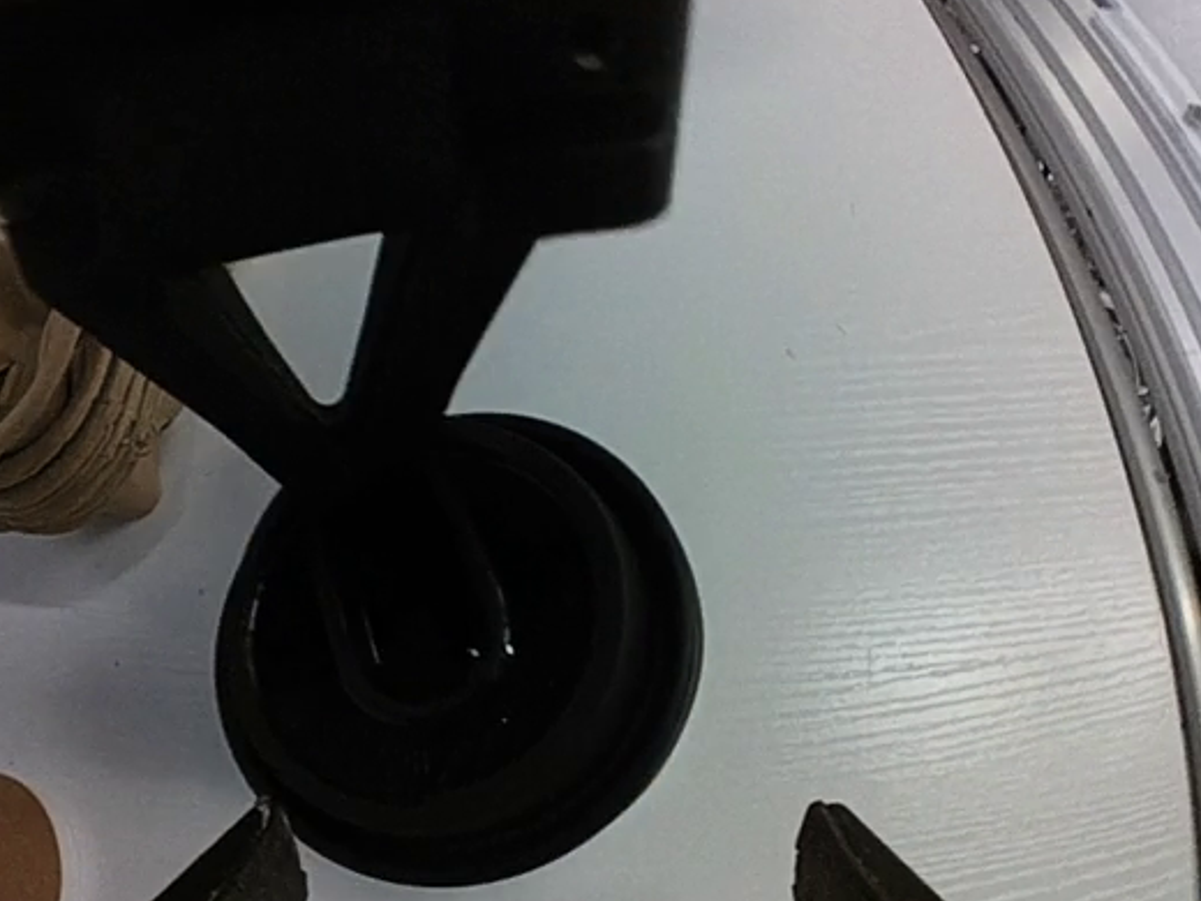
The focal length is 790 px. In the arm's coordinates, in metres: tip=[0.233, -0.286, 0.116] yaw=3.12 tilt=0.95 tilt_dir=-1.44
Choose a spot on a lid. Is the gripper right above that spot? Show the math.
Lid: pixel (578, 671)
Spot straight below the gripper: (569, 851)
Offset right in the image ≈ 0.001 m
Offset up in the image ≈ 0.027 m
Image right, in the arm's axes = (cos(yaw), sin(yaw)) = (cos(3.12), sin(3.12)) = (-1.000, 0.022)
Image up, in the arm's axes = (-sin(yaw), cos(yaw)) = (-0.022, -1.000)
Move = offset right * image right + offset up * image up = 0.001 * (-1.000, 0.022) + 0.027 * (-0.022, -1.000) = (-0.002, -0.027) m
Goal = tip + move = (0.233, -0.286) + (-0.002, -0.027) = (0.231, -0.313) m
Distance to move = sqrt((-0.002)^2 + (-0.027)^2) = 0.027 m
Lined up (within 0.02 m)? 0.027 >= 0.02, so no
